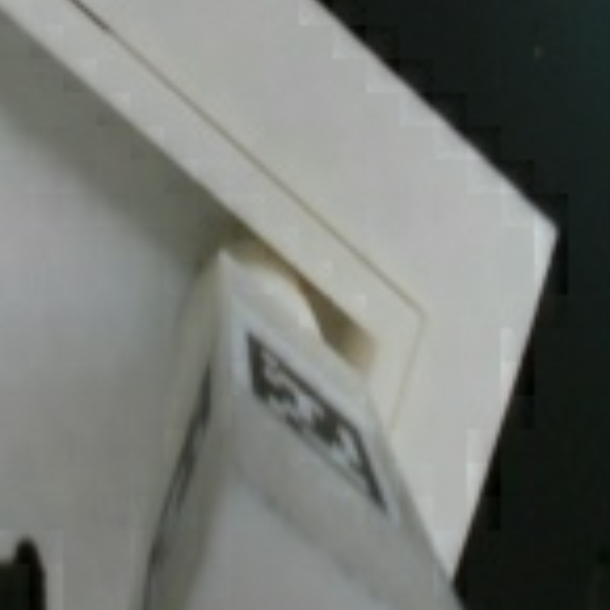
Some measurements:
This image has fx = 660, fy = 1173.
### What's the distance to pixel x=523, y=132 from the camera position, in centimetres?
16.3

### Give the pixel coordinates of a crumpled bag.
Not in view.

